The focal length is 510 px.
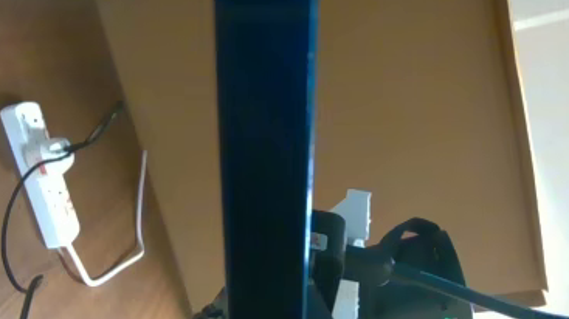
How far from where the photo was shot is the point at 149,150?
1.10 meters

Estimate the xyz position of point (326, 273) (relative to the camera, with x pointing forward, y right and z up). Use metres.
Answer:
(0.204, 0.017, -0.045)

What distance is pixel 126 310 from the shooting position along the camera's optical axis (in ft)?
2.92

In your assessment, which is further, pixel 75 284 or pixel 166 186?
pixel 166 186

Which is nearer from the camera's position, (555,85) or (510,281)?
(510,281)

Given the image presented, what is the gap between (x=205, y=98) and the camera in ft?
3.47

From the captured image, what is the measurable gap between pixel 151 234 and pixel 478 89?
71.8cm

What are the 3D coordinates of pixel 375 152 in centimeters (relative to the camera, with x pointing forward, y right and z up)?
(101.3, 18.3, 1.5)

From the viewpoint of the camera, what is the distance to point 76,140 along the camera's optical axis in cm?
84.3

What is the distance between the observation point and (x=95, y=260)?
0.83 meters

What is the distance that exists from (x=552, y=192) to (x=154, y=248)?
2.30m

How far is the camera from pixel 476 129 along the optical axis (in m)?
0.98

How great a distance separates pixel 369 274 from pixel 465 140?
83.9 centimetres

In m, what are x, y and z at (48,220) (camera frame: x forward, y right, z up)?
(0.697, -0.325, -0.084)

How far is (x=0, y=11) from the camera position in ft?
2.32

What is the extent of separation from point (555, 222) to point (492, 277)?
1929 millimetres

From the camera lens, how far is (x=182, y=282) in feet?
3.82

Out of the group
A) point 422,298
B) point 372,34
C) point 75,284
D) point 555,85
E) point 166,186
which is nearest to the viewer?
point 422,298

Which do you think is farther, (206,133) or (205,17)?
(206,133)

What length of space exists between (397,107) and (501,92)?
0.20 metres

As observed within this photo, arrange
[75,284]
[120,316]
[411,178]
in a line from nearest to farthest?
[75,284] → [120,316] → [411,178]

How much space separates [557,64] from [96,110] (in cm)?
227.0

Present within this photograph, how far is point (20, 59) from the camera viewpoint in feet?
2.40
